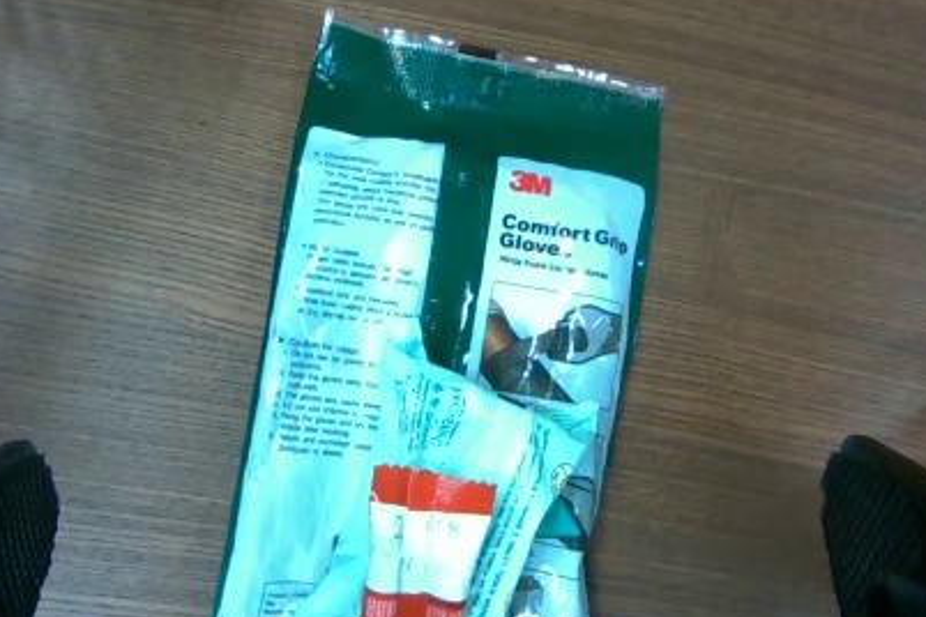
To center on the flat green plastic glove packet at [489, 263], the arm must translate right.
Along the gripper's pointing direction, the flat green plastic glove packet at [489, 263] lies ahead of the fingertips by 164mm.
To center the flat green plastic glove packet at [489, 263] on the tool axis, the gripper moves 14mm right and 61mm down.
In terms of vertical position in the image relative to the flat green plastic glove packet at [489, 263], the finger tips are further down.
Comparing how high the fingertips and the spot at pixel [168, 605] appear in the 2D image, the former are higher.
